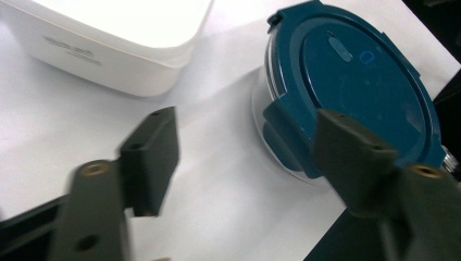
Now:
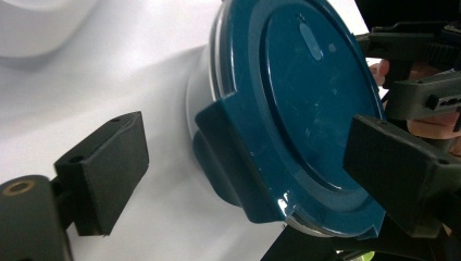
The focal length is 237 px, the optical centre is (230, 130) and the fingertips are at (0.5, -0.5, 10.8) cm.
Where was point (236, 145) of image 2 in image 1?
[293, 125]
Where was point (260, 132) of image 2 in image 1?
[307, 115]
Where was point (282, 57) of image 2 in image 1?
[317, 65]
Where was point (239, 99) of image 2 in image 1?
[289, 97]
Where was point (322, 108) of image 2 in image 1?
[356, 97]
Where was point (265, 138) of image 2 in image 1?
[311, 119]
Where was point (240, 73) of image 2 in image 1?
[288, 81]
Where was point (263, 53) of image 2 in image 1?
[302, 65]
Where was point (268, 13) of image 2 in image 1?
[302, 37]
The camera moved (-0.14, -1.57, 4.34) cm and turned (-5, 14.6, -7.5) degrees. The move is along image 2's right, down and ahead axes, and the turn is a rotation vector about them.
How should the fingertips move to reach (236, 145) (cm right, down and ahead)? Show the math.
Same point in image 1: (293, 125)
Lens distortion: small
Corrected for the turn = (293, 125) rotated by (5, -14.6, 7.5) degrees = (233, 109)
Disparity in y = 109 - 145 = -36 px
Pixels from centre = 109 - 130 = -21 px
Depth = (focal length * move down - pixels from centre * move ahead) / disparity = (237 * (-1.57) - (-21) * 4.34) / (-36) = (-372.09 - (-91.14)) / (-36) = -280.95 / (-36) = 7.8 cm
Right of the camera = (x - centre x) * depth / focal length = (236 - 230) * 7.8 / 237 = 0.2 cm
Down from the camera = (y - centre y) * depth / focal length = (145 - 130) * 7.8 / 237 = 0.5 cm
From the fingertips = (right, down, depth) - fingertips = (0.2, 0.5, 7.8) - (0.5, -0.5, 10.8) = (-0.3, 1.0, -3.0) cm
Is that point where the fingertips would close? maybe
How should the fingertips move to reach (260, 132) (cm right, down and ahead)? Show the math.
Same point in image 1: (307, 115)
Lens distortion: small
Corrected for the turn = (307, 115) rotated by (5, -14.6, 7.5) degrees = (247, 101)
Disparity in y = 101 - 132 = -31 px
Pixels from centre = 101 - 130 = -29 px
Depth = (focal length * move down - pixels from centre * move ahead) / disparity = (237 * (-1.57) - (-29) * 4.34) / (-31) = (-372.09 - (-125.86)) / (-31) = -246.23 / (-31) = 7.9 cm
Right of the camera = (x - centre x) * depth / focal length = (260 - 230) * 7.9 / 237 = 1.0 cm
Down from the camera = (y - centre y) * depth / focal length = (132 - 130) * 7.9 / 237 = 0.1 cm
From the fingertips = (right, down, depth) - fingertips = (1.0, 0.1, 7.9) - (0.5, -0.5, 10.8) = (0.5, 0.6, -2.9) cm
Is that point where the fingertips would close? maybe
